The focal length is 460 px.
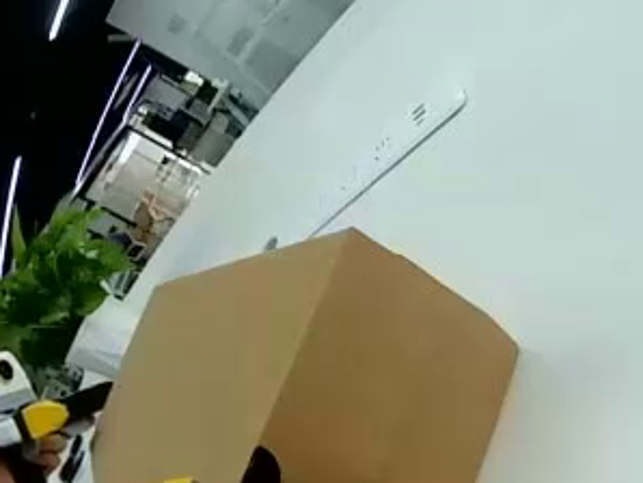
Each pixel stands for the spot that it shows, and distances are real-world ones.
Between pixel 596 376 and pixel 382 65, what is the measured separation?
42.0 centimetres

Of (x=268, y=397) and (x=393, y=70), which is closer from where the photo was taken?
(x=268, y=397)

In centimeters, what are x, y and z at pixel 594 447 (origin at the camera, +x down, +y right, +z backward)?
(6.6, 9.5, -12.2)

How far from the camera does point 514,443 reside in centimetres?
15.0

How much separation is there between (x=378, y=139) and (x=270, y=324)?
295 mm

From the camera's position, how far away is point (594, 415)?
0.129 meters

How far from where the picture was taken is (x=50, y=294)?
656 mm

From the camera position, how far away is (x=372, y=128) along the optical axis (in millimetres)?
416

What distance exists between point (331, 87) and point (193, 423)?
542 millimetres

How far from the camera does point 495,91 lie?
277mm

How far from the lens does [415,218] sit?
28.7 centimetres

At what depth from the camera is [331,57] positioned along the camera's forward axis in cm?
69.2

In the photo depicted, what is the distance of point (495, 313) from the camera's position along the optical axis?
0.637 feet

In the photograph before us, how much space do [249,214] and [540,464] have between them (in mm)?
523

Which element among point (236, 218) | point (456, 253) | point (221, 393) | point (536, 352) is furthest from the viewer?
point (236, 218)

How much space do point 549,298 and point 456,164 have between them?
0.417 feet

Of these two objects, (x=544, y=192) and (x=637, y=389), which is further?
(x=544, y=192)

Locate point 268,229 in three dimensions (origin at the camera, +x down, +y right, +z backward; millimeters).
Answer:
(-14, -59, -513)

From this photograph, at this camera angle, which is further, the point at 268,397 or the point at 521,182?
the point at 521,182

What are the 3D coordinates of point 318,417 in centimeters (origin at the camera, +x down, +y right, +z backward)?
(4.5, 0.0, -11.1)

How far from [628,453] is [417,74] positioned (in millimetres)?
356

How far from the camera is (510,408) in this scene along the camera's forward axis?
0.526 ft

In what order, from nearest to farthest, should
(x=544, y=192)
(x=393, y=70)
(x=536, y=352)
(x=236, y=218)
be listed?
(x=536, y=352), (x=544, y=192), (x=393, y=70), (x=236, y=218)
